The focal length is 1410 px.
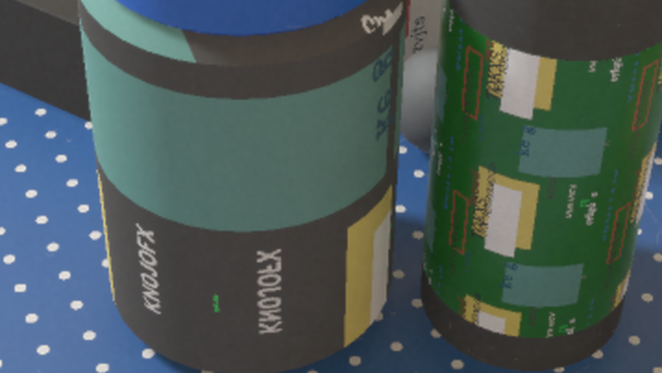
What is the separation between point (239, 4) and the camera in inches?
13.22

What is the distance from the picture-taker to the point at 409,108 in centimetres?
48.0

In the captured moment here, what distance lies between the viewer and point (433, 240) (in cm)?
42.2

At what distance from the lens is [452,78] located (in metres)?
0.377

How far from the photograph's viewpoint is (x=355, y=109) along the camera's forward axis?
36.8cm

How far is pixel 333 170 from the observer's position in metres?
0.376

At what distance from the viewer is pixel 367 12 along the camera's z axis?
14.00 inches

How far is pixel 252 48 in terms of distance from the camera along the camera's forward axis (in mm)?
344

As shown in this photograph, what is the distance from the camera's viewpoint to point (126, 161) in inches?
14.98
